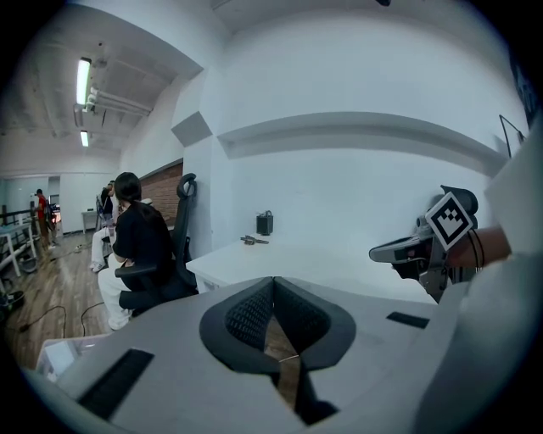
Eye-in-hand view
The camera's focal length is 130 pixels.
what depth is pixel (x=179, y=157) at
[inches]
45.3 in
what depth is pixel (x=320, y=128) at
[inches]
29.2 in
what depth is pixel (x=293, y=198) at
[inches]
34.1 in
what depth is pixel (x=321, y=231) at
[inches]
32.2 in
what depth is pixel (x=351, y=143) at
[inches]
26.8 in
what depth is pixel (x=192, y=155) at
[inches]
37.4 in
